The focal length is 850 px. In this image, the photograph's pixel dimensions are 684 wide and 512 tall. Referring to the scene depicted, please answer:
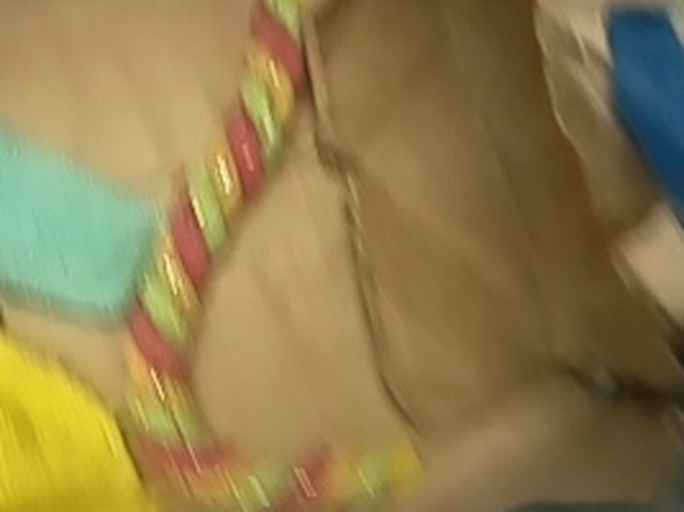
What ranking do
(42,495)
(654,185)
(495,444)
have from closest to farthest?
(654,185) → (42,495) → (495,444)

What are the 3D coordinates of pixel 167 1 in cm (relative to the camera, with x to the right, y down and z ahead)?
(-5.0, -7.6, 24.7)

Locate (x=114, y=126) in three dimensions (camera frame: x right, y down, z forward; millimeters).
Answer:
(-64, -38, 240)

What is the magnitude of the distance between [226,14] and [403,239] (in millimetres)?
84

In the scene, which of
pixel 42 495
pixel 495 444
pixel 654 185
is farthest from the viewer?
pixel 495 444

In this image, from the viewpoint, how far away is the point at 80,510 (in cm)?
20.8

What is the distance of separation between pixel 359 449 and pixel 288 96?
100 millimetres

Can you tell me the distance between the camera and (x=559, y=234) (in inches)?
10.29

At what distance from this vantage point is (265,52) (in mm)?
239

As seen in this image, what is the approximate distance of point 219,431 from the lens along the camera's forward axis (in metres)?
0.23

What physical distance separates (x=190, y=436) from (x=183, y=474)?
10 mm

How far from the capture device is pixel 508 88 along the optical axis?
10.38 inches

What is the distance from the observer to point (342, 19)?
0.26 m

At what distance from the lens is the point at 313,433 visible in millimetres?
240

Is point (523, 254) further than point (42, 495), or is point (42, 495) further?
point (523, 254)

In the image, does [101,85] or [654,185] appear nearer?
[654,185]

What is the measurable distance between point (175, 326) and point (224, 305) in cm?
2.0

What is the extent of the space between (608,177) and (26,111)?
0.15 metres

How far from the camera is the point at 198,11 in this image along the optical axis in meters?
0.25

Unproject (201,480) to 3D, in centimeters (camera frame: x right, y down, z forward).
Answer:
(-3.5, 5.9, 22.0)

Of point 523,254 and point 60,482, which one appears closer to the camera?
point 60,482

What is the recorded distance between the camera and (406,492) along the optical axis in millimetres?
241

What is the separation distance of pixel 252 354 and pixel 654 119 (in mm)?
121
